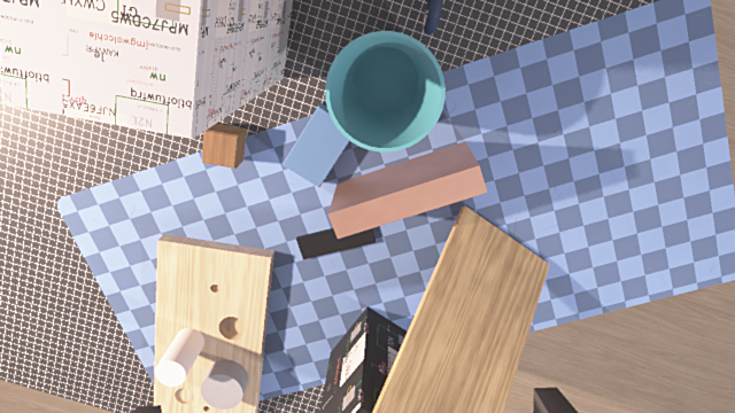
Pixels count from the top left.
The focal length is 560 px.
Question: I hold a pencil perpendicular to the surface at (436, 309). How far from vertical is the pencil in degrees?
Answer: 47°

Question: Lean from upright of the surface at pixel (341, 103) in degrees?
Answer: 10°

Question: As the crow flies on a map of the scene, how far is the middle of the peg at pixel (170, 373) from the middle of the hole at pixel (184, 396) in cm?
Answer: 7 cm

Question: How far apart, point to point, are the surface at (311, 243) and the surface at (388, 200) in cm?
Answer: 13 cm

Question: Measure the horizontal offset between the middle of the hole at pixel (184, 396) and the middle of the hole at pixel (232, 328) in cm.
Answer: 10 cm

